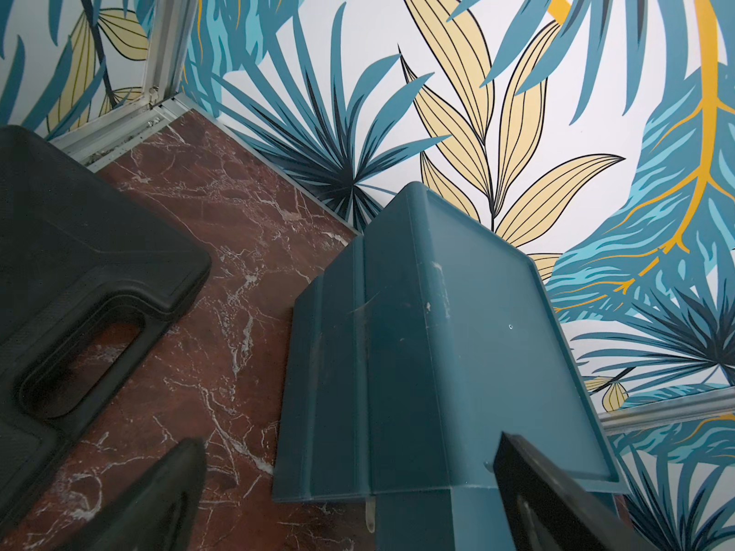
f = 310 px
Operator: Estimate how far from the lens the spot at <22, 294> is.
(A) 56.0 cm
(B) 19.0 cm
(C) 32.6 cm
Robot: B
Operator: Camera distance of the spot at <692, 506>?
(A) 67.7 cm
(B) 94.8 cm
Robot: A
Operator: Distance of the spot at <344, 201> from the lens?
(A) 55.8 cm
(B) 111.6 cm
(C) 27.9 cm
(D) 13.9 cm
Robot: A
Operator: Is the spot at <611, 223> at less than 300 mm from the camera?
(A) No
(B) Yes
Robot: A
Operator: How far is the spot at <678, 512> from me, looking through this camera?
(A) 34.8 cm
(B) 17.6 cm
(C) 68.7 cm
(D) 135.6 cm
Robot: C
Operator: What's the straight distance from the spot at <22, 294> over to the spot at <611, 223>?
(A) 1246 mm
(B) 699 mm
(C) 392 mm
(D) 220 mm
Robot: B
